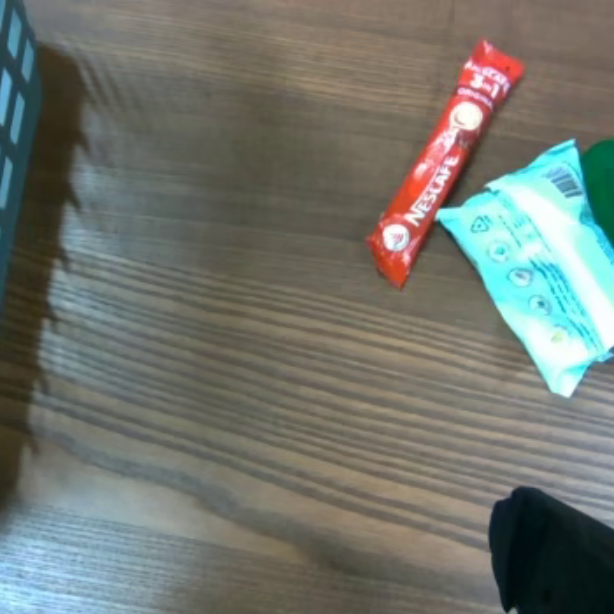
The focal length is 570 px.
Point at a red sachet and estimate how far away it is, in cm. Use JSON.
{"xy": [493, 71], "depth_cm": 33.3}
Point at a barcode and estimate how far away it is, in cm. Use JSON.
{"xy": [558, 176], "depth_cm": 30.1}
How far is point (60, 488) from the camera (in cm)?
32.9
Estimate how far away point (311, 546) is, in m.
0.318
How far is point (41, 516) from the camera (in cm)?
32.8
